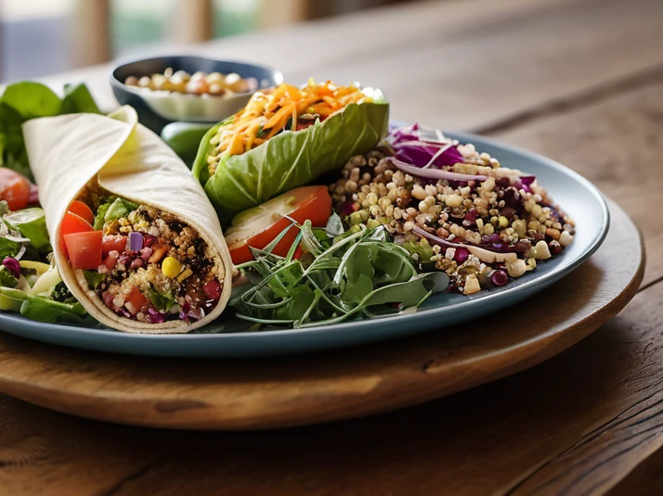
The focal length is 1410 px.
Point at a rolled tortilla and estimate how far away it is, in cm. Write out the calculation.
Pixel: (125, 179)
Edge pixels: (55, 116), (219, 313)
Size in the image = sqrt((219 - 55)^2 + (313 - 116)^2) = 256 px
Real size ≈ 11.2 cm
Depth = focal length * real size / size in the image = 1410 * 11.2 / 256 = 61.7 cm
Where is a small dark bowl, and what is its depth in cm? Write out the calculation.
Pixel: (186, 104)
Edge pixels: (115, 94), (282, 81)
Size in the image = sqrt((282 - 115)^2 + (94 - 81)^2) = 168 px
Real size ≈ 8.5 cm
Depth = focal length * real size / size in the image = 1410 * 8.5 / 168 = 71.3 cm
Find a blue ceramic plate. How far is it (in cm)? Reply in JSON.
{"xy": [345, 333], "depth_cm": 51.0}
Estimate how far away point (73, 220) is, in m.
0.575
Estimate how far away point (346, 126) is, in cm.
60.1
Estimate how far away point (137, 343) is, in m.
0.510
